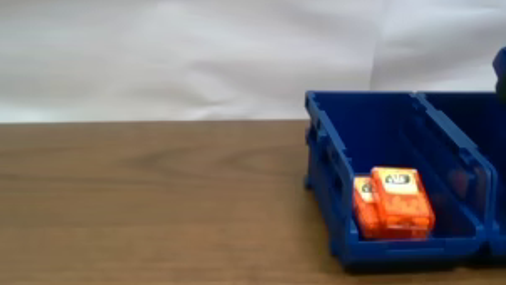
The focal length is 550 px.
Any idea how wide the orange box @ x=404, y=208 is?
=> 1.4 in
